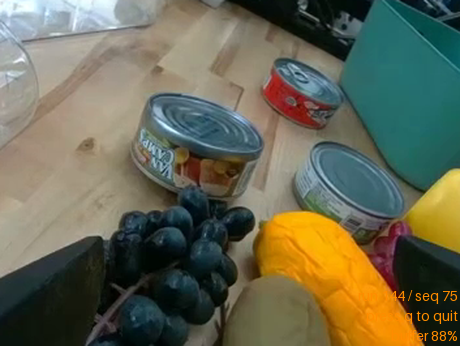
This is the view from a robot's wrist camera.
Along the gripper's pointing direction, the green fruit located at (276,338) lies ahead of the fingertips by 46 mm.
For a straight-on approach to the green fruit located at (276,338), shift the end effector 16 mm to the right and 67 mm down.
